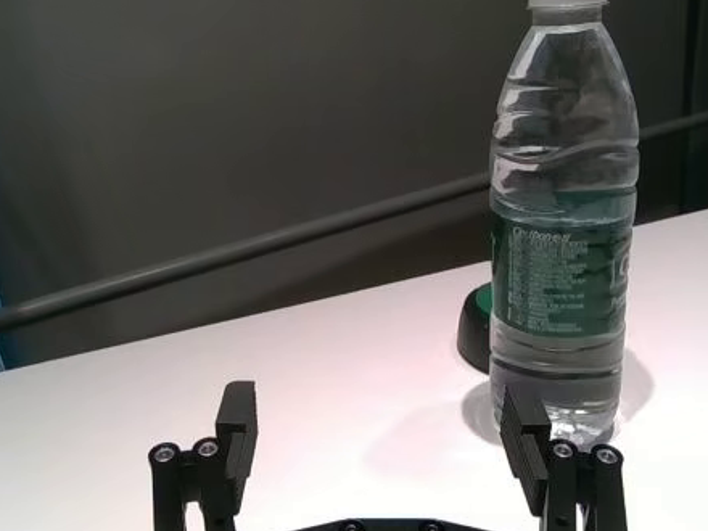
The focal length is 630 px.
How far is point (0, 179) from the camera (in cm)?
74.2
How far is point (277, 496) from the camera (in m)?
0.297
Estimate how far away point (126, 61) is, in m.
0.772
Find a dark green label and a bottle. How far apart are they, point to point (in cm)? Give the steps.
Dark green label: at (557, 277), depth ~ 25.0 cm
Bottle: at (565, 134), depth ~ 23.4 cm
Difference in the image plane ~ 5.5 cm
Depth difference = 25.0 - 23.4 = 1.6 cm
Straight-line distance = sqrt(difference in the image plane**2 + depth difference**2) = sqrt(5.5**2 + 1.6**2) = 5.7 cm
